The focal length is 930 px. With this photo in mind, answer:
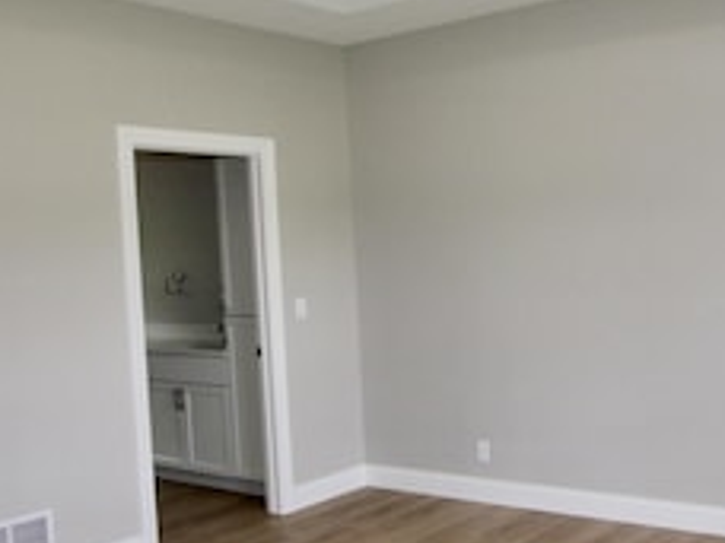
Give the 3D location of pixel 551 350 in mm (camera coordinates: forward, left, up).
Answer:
(4971, -1050, -439)

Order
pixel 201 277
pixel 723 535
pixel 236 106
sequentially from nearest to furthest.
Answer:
pixel 723 535 → pixel 236 106 → pixel 201 277

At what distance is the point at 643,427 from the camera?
4608 millimetres

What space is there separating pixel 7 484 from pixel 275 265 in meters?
1.81

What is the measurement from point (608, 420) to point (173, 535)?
2.42 meters

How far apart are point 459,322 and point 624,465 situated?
4.18ft

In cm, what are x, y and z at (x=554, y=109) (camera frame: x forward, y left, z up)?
(490, -104, 85)

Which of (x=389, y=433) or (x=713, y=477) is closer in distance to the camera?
(x=713, y=477)

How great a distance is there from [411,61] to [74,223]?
7.05 feet

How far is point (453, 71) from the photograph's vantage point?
5.35 metres

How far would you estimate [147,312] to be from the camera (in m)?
6.93

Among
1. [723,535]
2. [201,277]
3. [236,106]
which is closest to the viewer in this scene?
[723,535]

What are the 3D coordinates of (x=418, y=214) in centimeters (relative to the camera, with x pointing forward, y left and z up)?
(556, -36, 33)

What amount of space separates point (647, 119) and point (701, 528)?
206cm

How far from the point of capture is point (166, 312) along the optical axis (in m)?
6.83

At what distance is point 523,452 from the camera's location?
202 inches

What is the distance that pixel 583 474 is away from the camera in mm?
4864

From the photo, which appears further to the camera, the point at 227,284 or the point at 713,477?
the point at 227,284

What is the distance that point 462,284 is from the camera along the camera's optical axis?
537 cm

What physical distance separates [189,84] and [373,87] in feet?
3.96

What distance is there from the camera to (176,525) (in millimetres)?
5344

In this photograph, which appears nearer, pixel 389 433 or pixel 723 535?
pixel 723 535

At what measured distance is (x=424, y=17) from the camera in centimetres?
513
